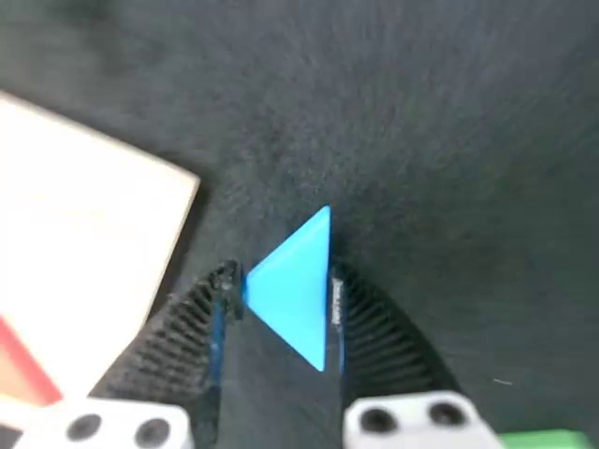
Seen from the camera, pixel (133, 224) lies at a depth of 13.6 cm.
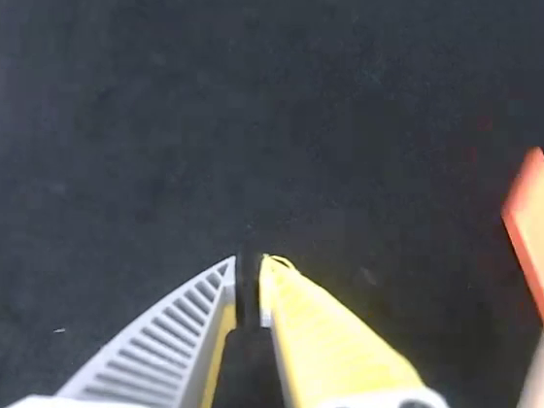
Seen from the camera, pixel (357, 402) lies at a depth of 7.5 cm.
